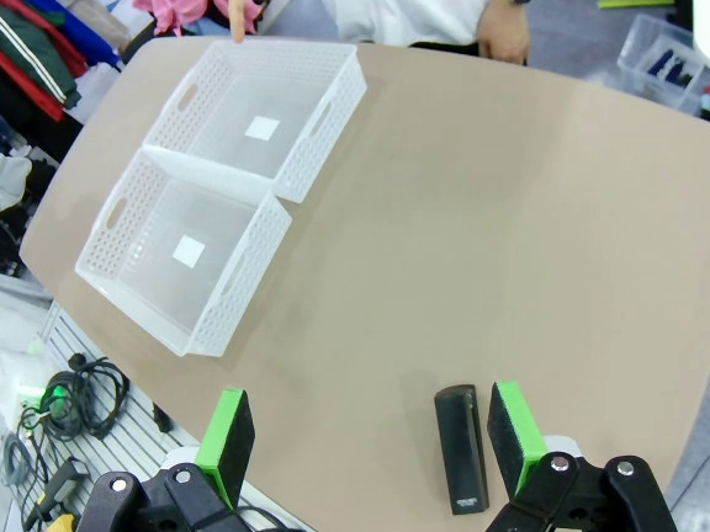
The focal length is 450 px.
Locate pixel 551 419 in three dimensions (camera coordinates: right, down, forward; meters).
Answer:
(0.180, 0.141, 0.369)

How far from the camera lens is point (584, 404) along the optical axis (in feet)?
1.190

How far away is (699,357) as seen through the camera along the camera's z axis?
331mm

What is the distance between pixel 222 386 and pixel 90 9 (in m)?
3.286

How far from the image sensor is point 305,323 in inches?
19.53

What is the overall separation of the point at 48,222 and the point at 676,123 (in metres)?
1.099

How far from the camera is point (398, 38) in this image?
25.76 inches

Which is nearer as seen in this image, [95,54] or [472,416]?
[472,416]

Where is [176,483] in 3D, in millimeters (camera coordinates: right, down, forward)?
(-43, 51, 92)

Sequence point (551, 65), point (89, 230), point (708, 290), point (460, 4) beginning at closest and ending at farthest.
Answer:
point (708, 290), point (460, 4), point (89, 230), point (551, 65)

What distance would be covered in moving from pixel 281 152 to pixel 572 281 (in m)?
0.406

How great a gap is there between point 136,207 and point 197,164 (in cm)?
16.0

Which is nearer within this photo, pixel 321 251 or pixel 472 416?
pixel 472 416

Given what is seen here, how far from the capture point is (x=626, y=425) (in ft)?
1.115

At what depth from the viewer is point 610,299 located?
38.5cm

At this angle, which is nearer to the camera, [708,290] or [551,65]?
[708,290]

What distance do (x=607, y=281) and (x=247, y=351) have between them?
40.1 cm

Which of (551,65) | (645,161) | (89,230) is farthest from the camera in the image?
(551,65)

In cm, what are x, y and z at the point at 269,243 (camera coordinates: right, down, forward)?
(-10.1, -2.7, 52.5)

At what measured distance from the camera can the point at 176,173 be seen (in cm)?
63.2

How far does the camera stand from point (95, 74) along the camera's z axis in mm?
2941

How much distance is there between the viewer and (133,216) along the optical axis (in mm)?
635

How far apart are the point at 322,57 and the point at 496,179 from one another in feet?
0.952
